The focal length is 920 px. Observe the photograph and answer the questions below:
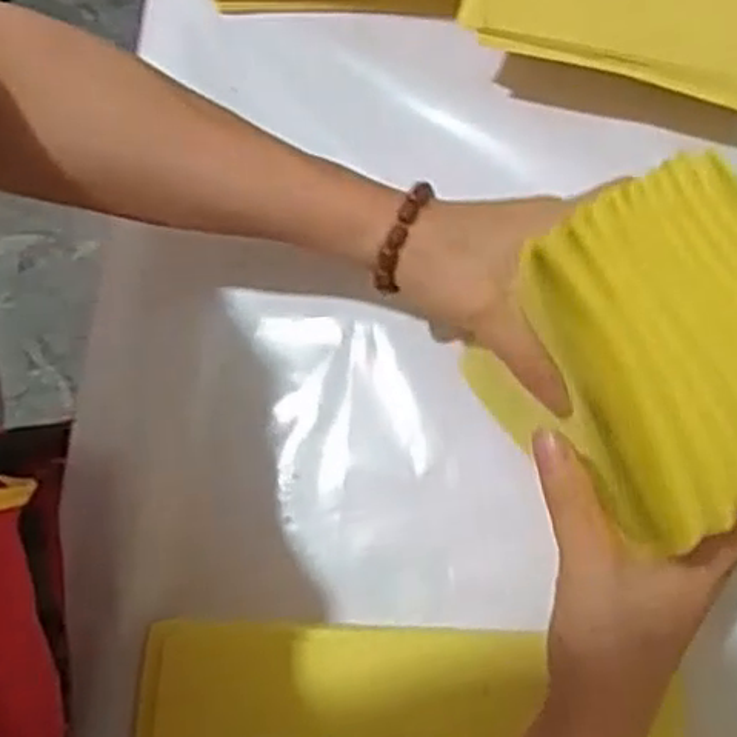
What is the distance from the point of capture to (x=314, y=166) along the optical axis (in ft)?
1.325

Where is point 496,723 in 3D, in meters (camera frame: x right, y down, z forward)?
(0.058, 0.153, 0.407)

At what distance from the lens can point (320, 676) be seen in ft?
1.403

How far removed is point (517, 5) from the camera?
43.8 centimetres

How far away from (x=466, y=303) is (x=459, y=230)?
0.113 ft

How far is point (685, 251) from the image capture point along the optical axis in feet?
0.994

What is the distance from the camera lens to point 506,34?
443 mm

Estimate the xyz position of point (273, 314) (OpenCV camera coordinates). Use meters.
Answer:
(-0.045, -0.029, 0.492)

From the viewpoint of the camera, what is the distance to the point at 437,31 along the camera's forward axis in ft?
1.677

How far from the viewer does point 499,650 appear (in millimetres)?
420

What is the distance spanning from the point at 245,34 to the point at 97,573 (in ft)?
0.976

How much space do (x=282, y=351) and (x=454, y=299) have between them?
140 millimetres

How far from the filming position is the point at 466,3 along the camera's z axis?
1.458 feet

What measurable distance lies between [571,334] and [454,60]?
26.4 cm

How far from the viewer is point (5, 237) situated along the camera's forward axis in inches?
60.61

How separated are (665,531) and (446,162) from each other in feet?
0.980

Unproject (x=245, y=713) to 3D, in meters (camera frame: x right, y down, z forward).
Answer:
(-0.049, 0.147, 0.427)

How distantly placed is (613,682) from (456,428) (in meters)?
0.166
